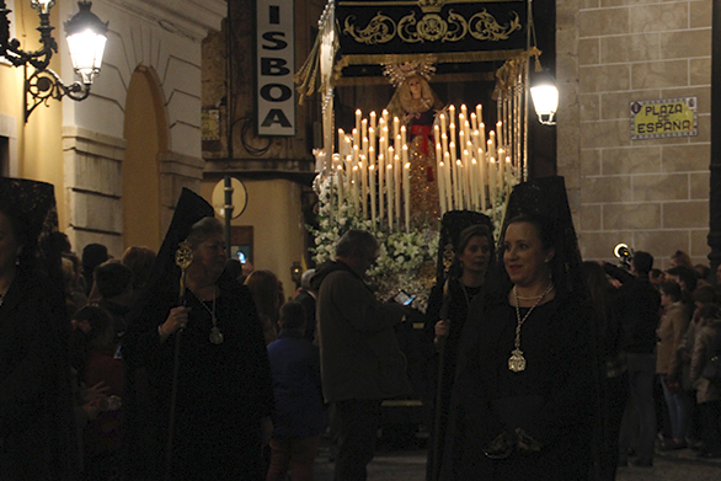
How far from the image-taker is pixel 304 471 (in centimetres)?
900

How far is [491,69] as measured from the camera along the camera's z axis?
15317 millimetres

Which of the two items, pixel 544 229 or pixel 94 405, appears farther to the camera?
pixel 94 405

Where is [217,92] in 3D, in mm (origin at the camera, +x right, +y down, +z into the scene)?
(-3171, -3267, 30546)

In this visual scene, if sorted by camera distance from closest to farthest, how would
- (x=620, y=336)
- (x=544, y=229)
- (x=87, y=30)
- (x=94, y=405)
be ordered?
(x=544, y=229) → (x=94, y=405) → (x=620, y=336) → (x=87, y=30)

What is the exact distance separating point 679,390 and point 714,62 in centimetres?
439

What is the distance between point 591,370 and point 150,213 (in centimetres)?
1520

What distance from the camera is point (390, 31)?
14229mm

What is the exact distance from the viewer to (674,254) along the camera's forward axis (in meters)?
16.6

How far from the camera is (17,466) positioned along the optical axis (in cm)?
504

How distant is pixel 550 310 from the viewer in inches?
198

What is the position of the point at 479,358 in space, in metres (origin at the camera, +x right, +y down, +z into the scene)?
(0.44, 0.43, 5.04)

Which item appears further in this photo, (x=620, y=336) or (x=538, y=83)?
(x=538, y=83)

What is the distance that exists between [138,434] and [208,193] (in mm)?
25087

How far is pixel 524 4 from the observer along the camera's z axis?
1398 centimetres

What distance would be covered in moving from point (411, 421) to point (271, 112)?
1820 centimetres

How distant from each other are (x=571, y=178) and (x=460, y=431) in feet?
45.7

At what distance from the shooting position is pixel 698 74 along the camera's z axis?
1770 centimetres

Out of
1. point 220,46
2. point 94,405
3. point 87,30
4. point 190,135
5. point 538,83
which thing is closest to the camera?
point 94,405

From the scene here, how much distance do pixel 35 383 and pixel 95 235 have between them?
1236 centimetres

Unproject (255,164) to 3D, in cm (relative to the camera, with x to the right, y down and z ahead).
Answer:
(-237, -172, 3103)

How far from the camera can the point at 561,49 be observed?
18653 millimetres

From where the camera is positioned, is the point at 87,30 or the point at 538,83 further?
the point at 538,83
